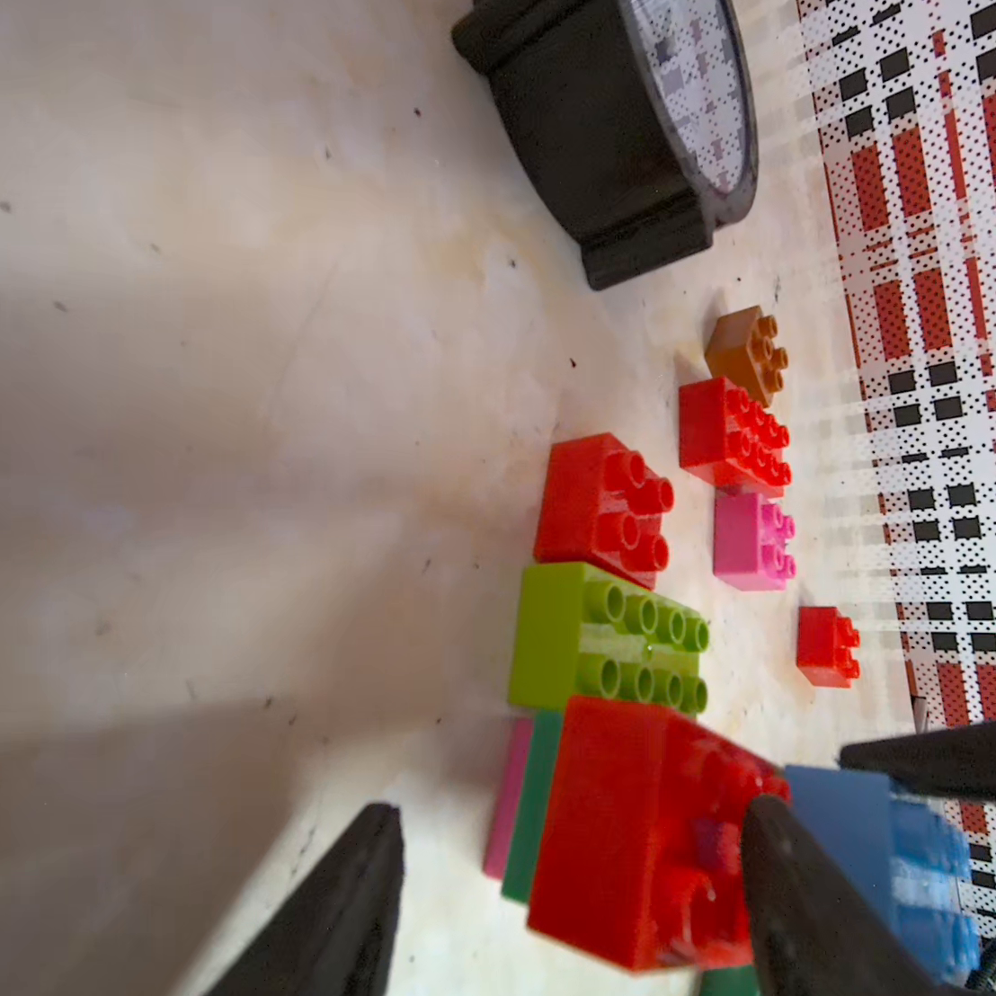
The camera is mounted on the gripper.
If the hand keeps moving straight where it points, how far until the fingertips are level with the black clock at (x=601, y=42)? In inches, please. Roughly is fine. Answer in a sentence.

Counting only the direction the gripper points, the black clock at (x=601, y=42) is ahead of the jaw tips by 5 in.

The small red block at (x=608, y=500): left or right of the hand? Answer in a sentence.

The small red block at (x=608, y=500) is positioned to the gripper's right.

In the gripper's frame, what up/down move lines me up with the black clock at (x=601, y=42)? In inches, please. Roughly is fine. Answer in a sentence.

For the arm to point straight at the black clock at (x=601, y=42), its up/down shift in gripper coordinates is 4 in up.

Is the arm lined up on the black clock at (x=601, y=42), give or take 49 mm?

no

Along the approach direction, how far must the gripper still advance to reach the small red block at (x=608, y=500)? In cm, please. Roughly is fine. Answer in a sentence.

Ignoring sideways offset, the small red block at (x=608, y=500) is ahead of the fingertips along the tool axis by 8 cm.

